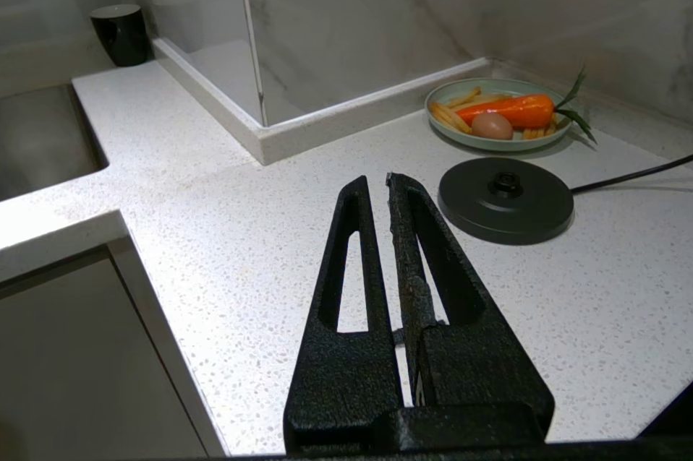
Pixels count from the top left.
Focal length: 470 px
estimated width of the small black cup (m)	0.08
the small black cup camera range (m)	0.86
